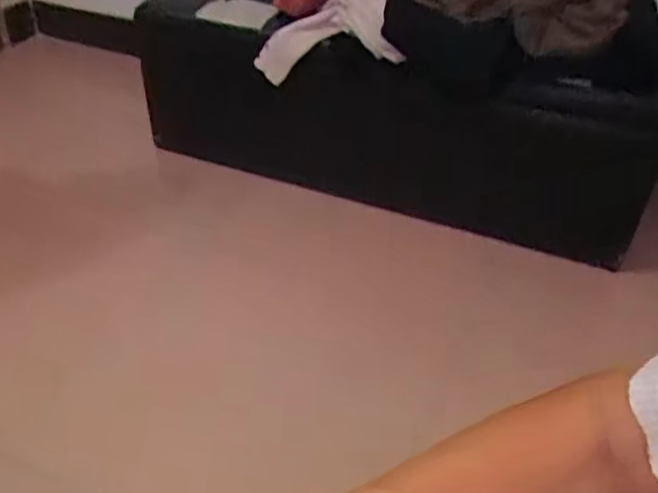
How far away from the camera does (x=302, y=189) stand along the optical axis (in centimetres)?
160.8

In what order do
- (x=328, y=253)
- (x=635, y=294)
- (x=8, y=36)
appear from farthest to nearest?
(x=8, y=36)
(x=328, y=253)
(x=635, y=294)

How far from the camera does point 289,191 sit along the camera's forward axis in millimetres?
1635

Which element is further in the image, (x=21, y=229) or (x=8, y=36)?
(x=8, y=36)

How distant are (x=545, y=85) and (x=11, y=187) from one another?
138.3 centimetres

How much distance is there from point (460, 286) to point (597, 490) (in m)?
1.19

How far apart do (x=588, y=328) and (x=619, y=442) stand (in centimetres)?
133.3

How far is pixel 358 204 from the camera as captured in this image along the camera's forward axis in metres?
1.53

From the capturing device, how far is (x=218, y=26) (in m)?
1.55

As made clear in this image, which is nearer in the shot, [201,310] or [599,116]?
[599,116]

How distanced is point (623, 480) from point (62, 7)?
2.52 m

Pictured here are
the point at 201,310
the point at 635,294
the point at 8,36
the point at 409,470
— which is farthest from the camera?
the point at 8,36

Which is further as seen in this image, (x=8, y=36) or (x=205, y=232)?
(x=8, y=36)

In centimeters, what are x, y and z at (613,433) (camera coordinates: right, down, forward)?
(17.6, 11.6, 40.2)

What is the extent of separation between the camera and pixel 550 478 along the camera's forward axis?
39.9 cm

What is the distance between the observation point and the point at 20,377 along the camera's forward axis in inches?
68.46

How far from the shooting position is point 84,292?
6.300ft

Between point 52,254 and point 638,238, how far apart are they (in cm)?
153.2

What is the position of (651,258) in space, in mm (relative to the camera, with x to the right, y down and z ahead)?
(708, 27, 1442)

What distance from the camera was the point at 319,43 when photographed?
4.606ft

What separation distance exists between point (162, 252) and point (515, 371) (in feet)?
3.46

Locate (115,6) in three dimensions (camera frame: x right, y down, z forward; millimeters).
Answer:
(-734, -824, 2230)

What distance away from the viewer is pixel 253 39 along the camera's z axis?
5.207ft
